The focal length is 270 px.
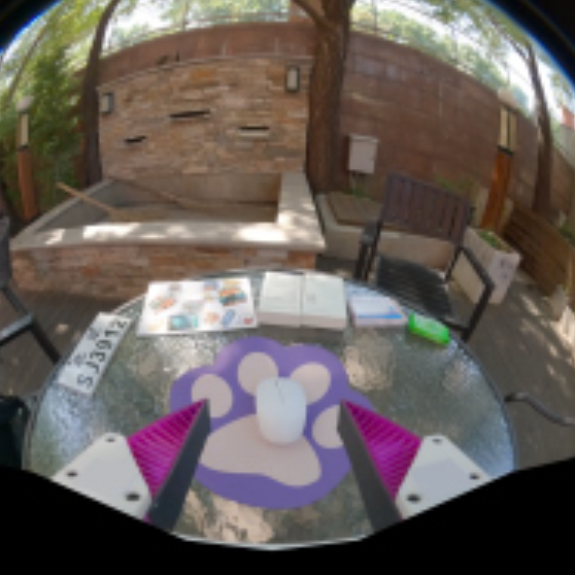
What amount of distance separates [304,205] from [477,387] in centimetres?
165.5

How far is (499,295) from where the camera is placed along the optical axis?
1879mm

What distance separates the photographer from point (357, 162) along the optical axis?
9.260 feet

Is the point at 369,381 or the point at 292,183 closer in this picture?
the point at 369,381

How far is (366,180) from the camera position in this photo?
3119mm

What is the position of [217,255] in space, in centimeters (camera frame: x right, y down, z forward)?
(-36.1, -17.4, 137.9)

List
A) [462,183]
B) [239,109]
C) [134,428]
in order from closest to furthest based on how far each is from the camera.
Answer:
[134,428] < [239,109] < [462,183]

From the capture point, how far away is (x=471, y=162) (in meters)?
2.779

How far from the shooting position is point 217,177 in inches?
113.82

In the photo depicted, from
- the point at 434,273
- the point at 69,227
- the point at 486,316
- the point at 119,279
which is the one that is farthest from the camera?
the point at 69,227

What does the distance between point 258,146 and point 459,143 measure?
2.668 m

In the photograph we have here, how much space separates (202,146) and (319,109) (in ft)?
4.450

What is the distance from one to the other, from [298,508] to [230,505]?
75 millimetres

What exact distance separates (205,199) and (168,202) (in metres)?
0.487

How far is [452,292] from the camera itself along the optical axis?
78.98 inches

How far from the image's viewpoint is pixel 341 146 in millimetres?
2879

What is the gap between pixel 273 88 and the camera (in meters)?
2.283

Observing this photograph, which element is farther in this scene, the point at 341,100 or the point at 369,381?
the point at 341,100

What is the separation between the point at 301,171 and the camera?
112.67 inches

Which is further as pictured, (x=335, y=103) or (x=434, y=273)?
(x=335, y=103)

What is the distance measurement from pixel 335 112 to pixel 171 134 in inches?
72.38

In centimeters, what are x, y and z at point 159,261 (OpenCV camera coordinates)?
(-71.9, -15.8, 140.3)

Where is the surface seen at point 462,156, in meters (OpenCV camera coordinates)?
(2.404, -1.833, 2.757)
